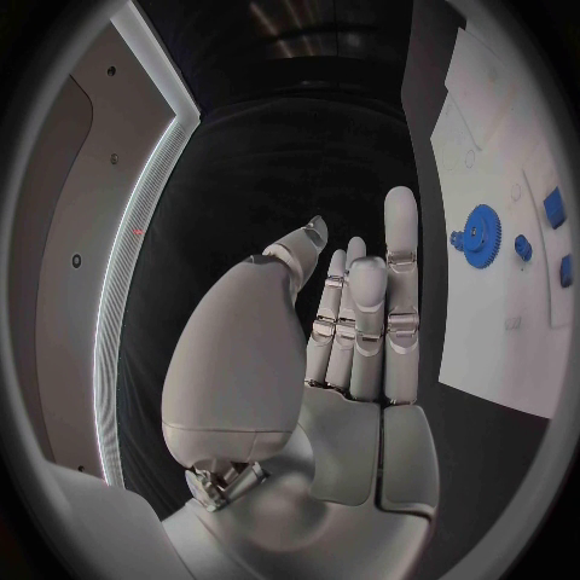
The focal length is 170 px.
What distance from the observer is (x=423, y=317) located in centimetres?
27.0

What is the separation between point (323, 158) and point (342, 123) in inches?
9.07

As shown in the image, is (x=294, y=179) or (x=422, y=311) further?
(x=294, y=179)

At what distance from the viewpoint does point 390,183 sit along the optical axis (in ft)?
1.735

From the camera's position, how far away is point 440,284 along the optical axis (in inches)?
8.97

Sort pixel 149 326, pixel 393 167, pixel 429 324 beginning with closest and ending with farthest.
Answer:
pixel 429 324
pixel 393 167
pixel 149 326

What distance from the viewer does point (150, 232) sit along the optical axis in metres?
0.928

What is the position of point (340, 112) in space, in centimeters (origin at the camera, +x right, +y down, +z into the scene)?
(24.5, -74.0, 64.4)

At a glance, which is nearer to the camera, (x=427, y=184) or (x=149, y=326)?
(x=427, y=184)

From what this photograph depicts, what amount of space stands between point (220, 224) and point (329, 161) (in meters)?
0.538

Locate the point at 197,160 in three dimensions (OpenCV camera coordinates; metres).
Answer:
(-0.672, -0.736, 0.904)

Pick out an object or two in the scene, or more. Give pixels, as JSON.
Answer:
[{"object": "gear", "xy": [482, 231]}, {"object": "board", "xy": [489, 145]}]

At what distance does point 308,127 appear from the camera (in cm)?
67.5

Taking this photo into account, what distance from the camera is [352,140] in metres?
0.596

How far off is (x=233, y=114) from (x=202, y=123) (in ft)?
1.375

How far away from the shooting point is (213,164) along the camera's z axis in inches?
32.54

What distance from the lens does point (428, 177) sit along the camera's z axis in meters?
0.259

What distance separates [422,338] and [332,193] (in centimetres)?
50.0
